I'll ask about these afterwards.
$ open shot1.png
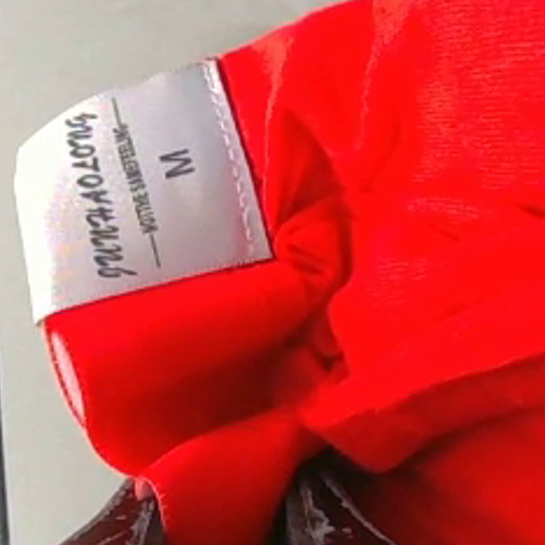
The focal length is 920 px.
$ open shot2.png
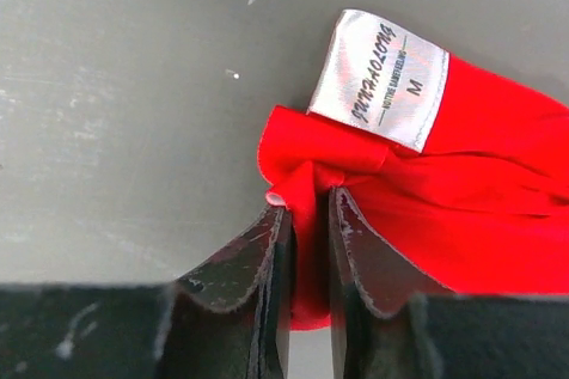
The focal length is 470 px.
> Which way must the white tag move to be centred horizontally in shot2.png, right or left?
left
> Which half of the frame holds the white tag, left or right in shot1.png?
left
